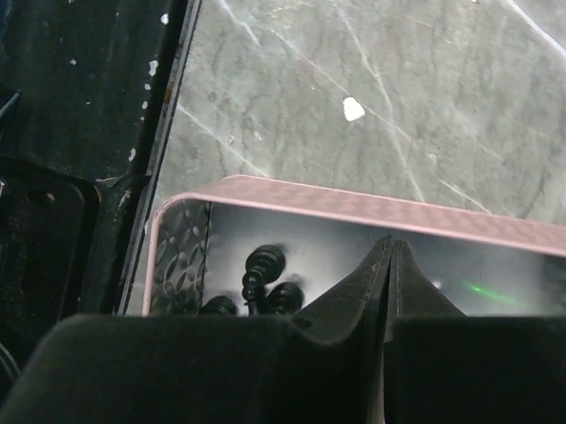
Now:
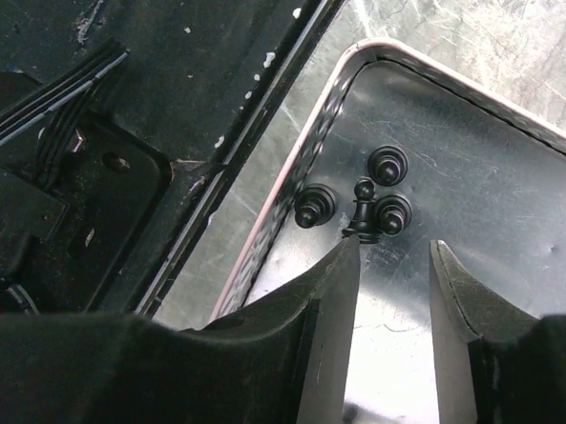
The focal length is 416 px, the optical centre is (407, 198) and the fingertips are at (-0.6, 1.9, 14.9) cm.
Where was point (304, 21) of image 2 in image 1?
[177, 26]
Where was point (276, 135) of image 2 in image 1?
[180, 135]
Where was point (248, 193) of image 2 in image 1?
[172, 195]
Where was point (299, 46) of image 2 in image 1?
[179, 52]
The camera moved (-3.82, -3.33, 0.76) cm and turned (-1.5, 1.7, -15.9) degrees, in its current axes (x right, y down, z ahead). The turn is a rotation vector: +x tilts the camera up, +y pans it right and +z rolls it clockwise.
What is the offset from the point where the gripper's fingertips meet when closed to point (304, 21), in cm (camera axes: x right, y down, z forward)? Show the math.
Same point in image 1: (177, 26)
Lens distortion: small
Without the rotation = (177, 26) rotated by (1.5, -1.7, 15.9) degrees = (217, -50)
Parallax in x = 217 - 304 = -87 px
Pixels from centre = 217 - 407 = -190 px
Depth = (focal length · move right - pixels from centre · move ahead) / parallax = (416 · (-3.82) - (-190) · 0.76) / (-87) = (-1589.12 - (-144.4)) / (-87) = -1444.72 / (-87) = 16.6 cm
Right of the camera = (x - centre x) · depth / focal length = (304 - 407) · 16.6 / 416 = -4.1 cm
Down from the camera = (y - centre y) · depth / focal length = (21 - 198) · 16.6 / 416 = -7.1 cm
From the fingertips = (right, down, depth) - fingertips = (-4.1, -7.1, 16.6) - (-0.6, 1.9, 14.9) = (-3.5, -9.0, 1.7) cm
Would closing now pinch that exact spot? no
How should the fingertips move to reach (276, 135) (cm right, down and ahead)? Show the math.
Same point in image 1: (180, 135)
Lens distortion: small
Without the rotation = (180, 135) rotated by (1.5, -1.7, 15.9) degrees = (191, 60)
Parallax in x = 191 - 276 = -85 px
Pixels from centre = 191 - 407 = -216 px
Depth = (focal length · move right - pixels from centre · move ahead) / parallax = (416 · (-3.82) - (-216) · 0.76) / (-85) = (-1589.12 - (-164.16)) / (-85) = -1424.96 / (-85) = 16.8 cm
Right of the camera = (x - centre x) · depth / focal length = (276 - 407) · 16.8 / 416 = -5.3 cm
Down from the camera = (y - centre y) · depth / focal length = (135 - 198) · 16.8 / 416 = -2.5 cm
From the fingertips = (right, down, depth) - fingertips = (-5.3, -2.5, 16.8) - (-0.6, 1.9, 14.9) = (-4.7, -4.4, 1.9) cm
Would closing now pinch that exact spot? no
